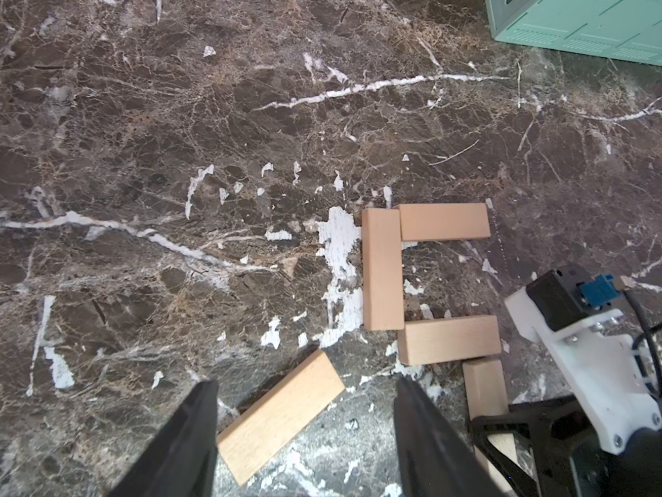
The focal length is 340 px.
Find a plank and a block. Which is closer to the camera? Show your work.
Plank: pixel (448, 339), depth ~ 27.1 cm
Block: pixel (280, 415), depth ~ 22.9 cm
Comparison: 22.9 < 27.1
Answer: block
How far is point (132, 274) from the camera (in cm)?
23.1
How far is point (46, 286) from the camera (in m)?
0.22
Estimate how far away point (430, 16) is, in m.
0.34
